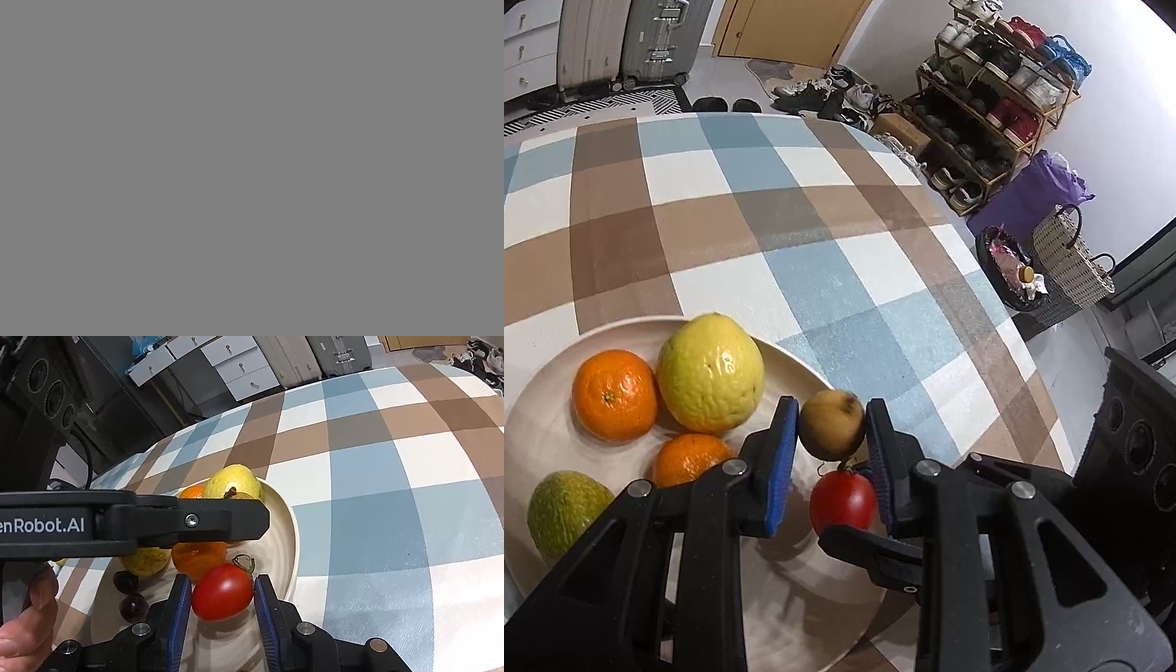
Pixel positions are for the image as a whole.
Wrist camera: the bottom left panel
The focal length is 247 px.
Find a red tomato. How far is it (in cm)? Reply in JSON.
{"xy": [221, 597], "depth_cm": 11.6}
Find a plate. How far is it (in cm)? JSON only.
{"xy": [285, 534], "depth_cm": 15.9}
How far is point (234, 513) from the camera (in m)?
0.11
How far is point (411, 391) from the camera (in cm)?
19.6
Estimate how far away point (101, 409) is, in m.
1.86
